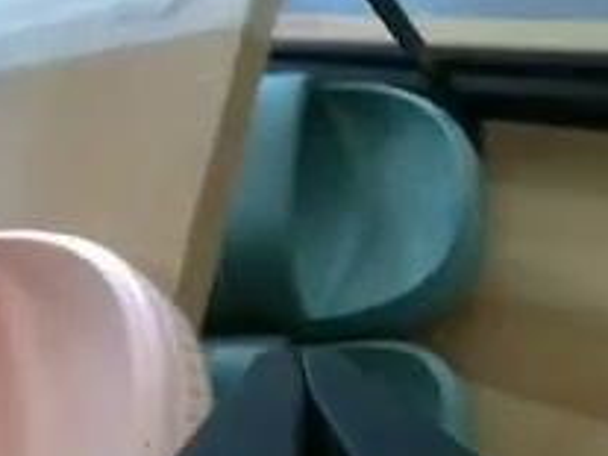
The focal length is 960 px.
<question>How far does point (427, 216) lie from the point of view of this shot in millimeters?</question>
<answer>The camera is separated from point (427, 216) by 330 mm.</answer>
<question>From where this photo was taken, how far away is point (506, 301) in millimeters?</question>
<answer>In this image, the depth of point (506, 301) is roughly 327 mm.</answer>
<question>What is the distance between the camera and point (168, 222) in millimeters?</question>
<answer>Relative to the camera, point (168, 222) sits at a depth of 206 mm.</answer>
<question>Which is closer: point (550, 280), point (51, 225)?</question>
<answer>Between point (550, 280) and point (51, 225), the one closer to the camera is point (51, 225).</answer>
<question>what is distance of point (533, 307) to the camera
Report lengths in millimeters.</question>
<answer>Along the camera's viewing axis, point (533, 307) is 322 mm out.</answer>
<question>If I'm looking through this camera, how far away is point (342, 127) in millimeters?</question>
<answer>The camera sees point (342, 127) at a depth of 366 mm.</answer>
<question>Distance of point (506, 301) relative to point (533, 307) in millimeters?</question>
<answer>The distance separating point (533, 307) and point (506, 301) is roughly 9 mm.</answer>
